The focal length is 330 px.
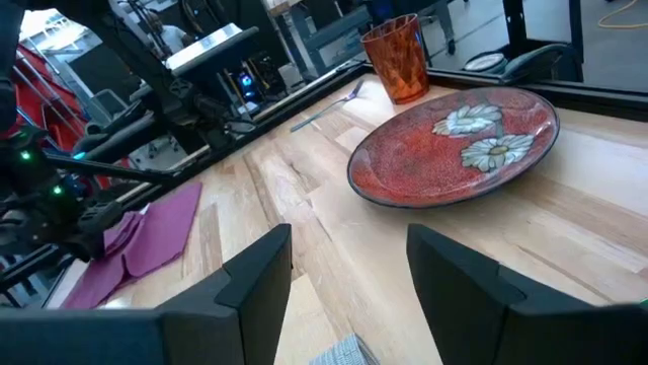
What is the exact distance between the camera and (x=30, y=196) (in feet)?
1.441

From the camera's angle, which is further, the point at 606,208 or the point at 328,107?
the point at 328,107

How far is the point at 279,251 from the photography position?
0.084m

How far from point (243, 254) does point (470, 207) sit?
0.874 ft

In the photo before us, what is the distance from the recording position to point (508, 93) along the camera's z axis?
0.372 meters

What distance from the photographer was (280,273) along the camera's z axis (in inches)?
3.38

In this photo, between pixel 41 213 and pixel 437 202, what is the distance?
514 millimetres

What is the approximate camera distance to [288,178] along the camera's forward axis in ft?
1.665

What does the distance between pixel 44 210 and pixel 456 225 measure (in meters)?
0.525

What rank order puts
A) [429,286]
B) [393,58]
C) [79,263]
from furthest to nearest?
[79,263] → [393,58] → [429,286]

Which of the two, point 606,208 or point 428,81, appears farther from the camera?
point 428,81

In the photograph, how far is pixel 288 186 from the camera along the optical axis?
19.23 inches

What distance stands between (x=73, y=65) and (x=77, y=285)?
3.547 m

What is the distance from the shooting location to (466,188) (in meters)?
0.297

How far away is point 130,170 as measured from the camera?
70.8 centimetres

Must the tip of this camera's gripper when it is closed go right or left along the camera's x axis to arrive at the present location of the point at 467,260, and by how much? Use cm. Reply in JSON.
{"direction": "right", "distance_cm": 2.4}

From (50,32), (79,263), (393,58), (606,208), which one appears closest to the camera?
(606,208)

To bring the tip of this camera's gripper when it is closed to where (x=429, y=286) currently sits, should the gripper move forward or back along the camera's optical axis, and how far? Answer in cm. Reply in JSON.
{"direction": "back", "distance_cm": 2.0}

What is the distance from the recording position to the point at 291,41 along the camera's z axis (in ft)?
10.852

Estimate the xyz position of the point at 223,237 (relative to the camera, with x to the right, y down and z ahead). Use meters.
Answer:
(-0.135, 0.075, 0.451)

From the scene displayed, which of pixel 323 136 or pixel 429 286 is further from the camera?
pixel 323 136

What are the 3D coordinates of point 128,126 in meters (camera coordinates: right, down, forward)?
(-0.646, -0.190, 1.087)

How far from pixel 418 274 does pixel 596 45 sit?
126.13 inches

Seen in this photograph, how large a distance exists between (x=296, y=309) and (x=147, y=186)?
1.955 ft

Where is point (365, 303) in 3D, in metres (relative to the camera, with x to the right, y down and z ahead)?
(0.035, 0.097, 0.265)

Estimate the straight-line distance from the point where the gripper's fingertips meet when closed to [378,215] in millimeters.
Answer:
241

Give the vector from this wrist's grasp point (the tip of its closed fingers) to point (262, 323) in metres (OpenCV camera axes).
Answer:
(-0.023, 0.012, -0.039)
